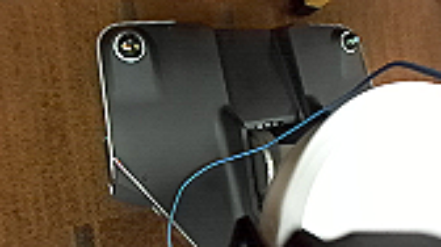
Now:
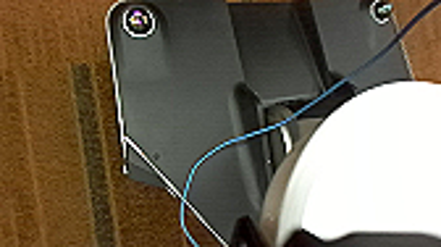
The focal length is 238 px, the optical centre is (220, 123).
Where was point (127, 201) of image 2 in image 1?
out of view
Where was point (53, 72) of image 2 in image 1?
[46, 180]
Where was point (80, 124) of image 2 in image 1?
[73, 232]
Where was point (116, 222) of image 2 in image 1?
out of view
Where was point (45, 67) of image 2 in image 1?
[38, 175]
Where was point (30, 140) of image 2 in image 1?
out of view
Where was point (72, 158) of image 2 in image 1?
out of view
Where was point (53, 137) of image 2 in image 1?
out of view
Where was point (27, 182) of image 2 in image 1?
out of view
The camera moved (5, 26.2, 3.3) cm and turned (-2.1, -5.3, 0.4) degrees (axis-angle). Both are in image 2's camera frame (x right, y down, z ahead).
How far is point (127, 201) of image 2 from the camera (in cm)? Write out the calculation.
Match in image 1: out of view, so can't triangulate
Depth by eye ≈ 66.3 cm
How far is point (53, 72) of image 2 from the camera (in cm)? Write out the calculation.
Match in image 1: (46, 180)
Lens distortion: small
Without the rotation = (46, 180) rotated by (2.1, 5.3, -0.4) degrees = (79, 169)
Parallax in y = 169 - 72 = 97 px
Pixels from centre = 169 - 123 = 46 px
Depth = (focal length * move down - pixels from centre * move ahead) / parallax = (238 * 26.2 - 46 * 3.3) / 97 = (6235.6 - 151.8) / 97 = 6083.8 / 97 = 62.7 cm
